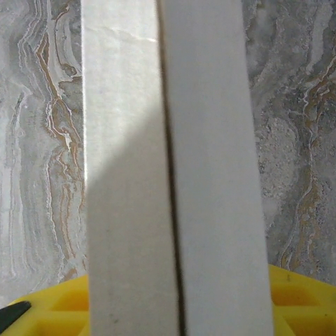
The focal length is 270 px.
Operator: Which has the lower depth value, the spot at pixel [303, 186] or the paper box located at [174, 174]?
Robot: the paper box located at [174, 174]
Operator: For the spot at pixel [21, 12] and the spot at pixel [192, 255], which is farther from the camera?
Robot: the spot at pixel [21, 12]
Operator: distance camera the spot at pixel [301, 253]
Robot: 18.4 cm
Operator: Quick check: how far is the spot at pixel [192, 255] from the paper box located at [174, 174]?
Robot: 1.6 cm
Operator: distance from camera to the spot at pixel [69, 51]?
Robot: 17.9 cm
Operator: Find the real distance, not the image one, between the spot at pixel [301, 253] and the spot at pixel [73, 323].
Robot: 17.1 cm
